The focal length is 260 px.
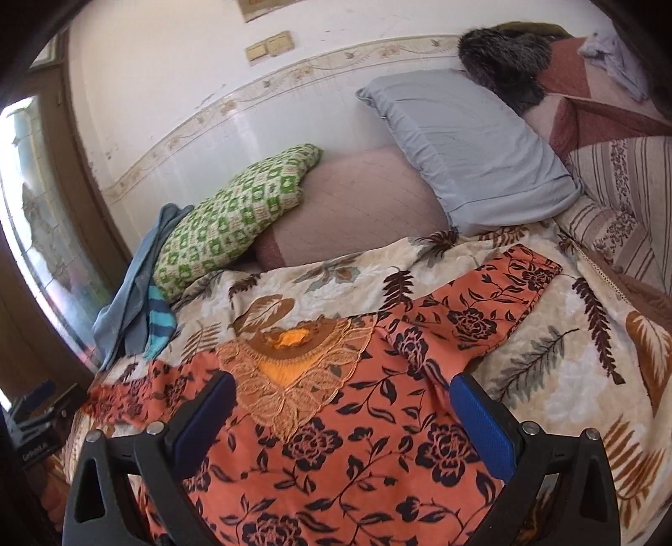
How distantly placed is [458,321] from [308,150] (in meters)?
0.67

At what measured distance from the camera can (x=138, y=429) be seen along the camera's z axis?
30.7 centimetres

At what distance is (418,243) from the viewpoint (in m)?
0.49

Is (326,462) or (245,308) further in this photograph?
(245,308)

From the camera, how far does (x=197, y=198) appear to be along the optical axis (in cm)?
94.1

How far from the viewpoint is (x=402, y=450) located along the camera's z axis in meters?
0.24

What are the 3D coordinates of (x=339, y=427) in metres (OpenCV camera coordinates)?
(-0.002, 0.160, 0.286)

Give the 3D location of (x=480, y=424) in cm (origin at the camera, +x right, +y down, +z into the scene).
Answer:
(5.5, 5.1, 8.2)

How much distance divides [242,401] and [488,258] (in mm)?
504

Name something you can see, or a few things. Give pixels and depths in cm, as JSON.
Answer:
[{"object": "grey pillow", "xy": [471, 147], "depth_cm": 44.4}]

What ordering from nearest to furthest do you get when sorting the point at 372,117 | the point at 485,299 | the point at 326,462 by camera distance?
the point at 326,462 → the point at 485,299 → the point at 372,117

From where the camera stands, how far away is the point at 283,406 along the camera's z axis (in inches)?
12.98

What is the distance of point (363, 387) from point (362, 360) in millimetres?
41

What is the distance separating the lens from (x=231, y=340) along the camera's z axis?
0.44 metres

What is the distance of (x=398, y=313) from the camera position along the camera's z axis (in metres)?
0.36

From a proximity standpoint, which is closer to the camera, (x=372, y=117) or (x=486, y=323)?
(x=486, y=323)

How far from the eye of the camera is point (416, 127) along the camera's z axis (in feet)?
1.58

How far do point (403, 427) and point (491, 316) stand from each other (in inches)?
8.39
